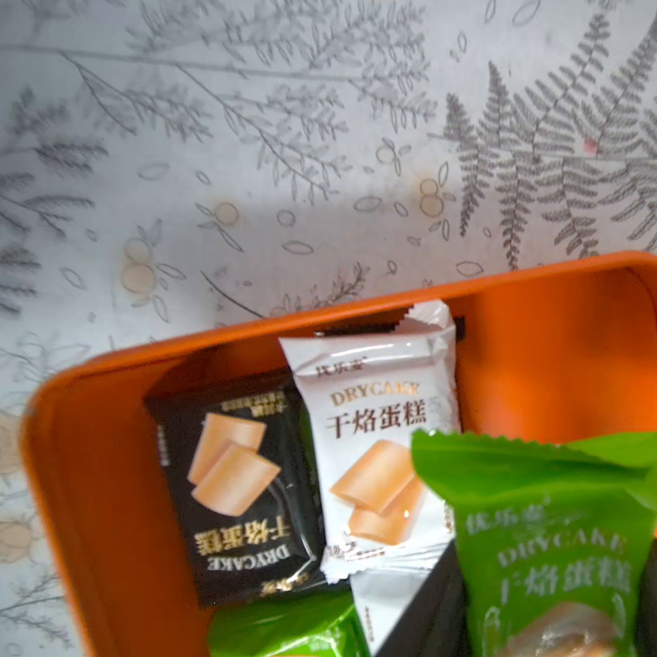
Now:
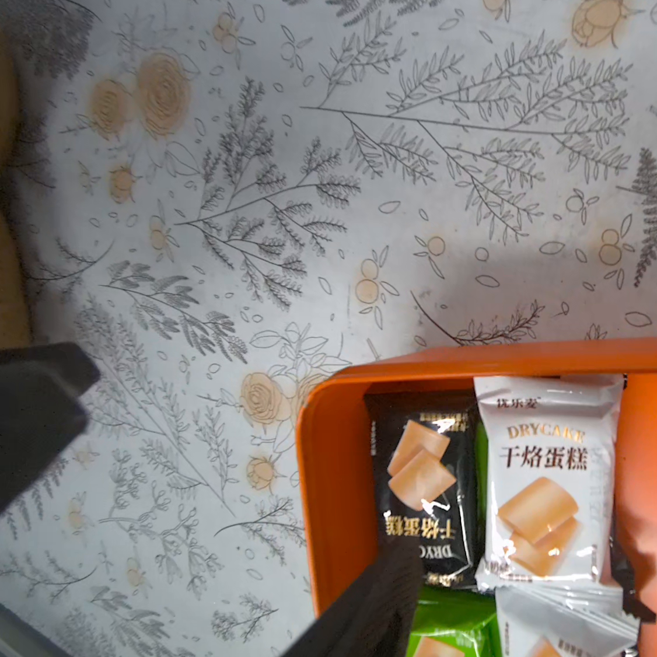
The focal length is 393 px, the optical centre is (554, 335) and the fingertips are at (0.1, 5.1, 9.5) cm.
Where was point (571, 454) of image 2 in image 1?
[408, 409]
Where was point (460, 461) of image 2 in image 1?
[282, 446]
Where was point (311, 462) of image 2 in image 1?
[59, 493]
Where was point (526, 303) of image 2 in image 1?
[347, 267]
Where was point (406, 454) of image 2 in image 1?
[212, 454]
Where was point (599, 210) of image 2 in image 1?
[413, 160]
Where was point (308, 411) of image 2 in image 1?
[37, 421]
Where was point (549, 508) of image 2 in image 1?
[392, 470]
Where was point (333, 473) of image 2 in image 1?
[102, 498]
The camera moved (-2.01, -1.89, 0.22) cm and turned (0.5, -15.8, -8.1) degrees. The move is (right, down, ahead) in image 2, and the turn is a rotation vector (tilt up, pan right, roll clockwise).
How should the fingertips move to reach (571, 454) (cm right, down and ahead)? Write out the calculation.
In image 1: (408, 409)
Lens distortion: small
Corrected for the turn = (408, 409) rotated by (-0.5, 15.8, 8.1) degrees = (514, 395)
Parallax in y = 395 − 454 = -59 px
Pixels from centre = 395 − 335 = 60 px
Depth = (focal length × move down − pixels from centre × move ahead) / parallax = (393 × (-1.89) − 60 × 0.22) / (-59) = (-742.77 − 13.2) / (-59) = -755.97 / (-59) = 12.8 cm
Right of the camera ≈ 0.6 cm
Down from the camera ≈ 3.6 cm
From the fingertips = (right, down, depth) − fingertips = (0.6, 3.6, 12.8) − (0.1, 5.1, 9.5) = (0.5, -1.5, 3.3) cm
Would the fingertips close on that exact spot? no
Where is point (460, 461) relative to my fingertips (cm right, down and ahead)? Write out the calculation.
In image 1: (282, 446)
Lens distortion: small
Corrected for the turn = (282, 446) rotated by (-0.5, 15.8, 8.1) degrees = (408, 407)
Parallax in y = 407 − 461 = -54 px
Pixels from centre = 407 − 335 = 72 px
Depth = (focal length × move down − pixels from centre × move ahead) / parallax = (393 × (-1.89) − 72 × 0.22) / (-54) = (-742.77 − 15.84) / (-54) = -758.61 / (-54) = 14.0 cm
Right of the camera ≈ -3.4 cm
Down from the camera ≈ 4.2 cm
From the fingertips = (right, down, depth) − fingertips = (-3.4, 4.2, 14.0) − (0.1, 5.1, 9.5) = (-3.5, -0.9, 4.5) cm
Would the fingertips close on that exact spot? no
